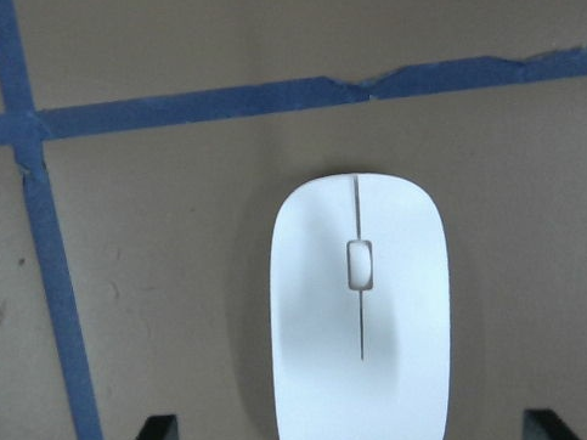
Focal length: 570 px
How far away does the spot at (241, 173) sit from the point where this was shot? I need it in centimeters. A rough figure will do.
Answer:
~19 centimetres
the camera and the spot at (566, 212) more than 10 centimetres apart? Reply YES or NO.
Answer:
YES
What's the z-distance of the spot at (395, 436) from the camera? I need it in centimeters. A rough figure will do.
Answer:
~19 centimetres
The spot at (69, 43) is how far from the camera? I need it in centimeters. A rough figure will do.
Answer:
~19 centimetres
Is the spot at (16, 266) at less than 27 centimetres from the camera? Reply YES or NO.
Answer:
YES
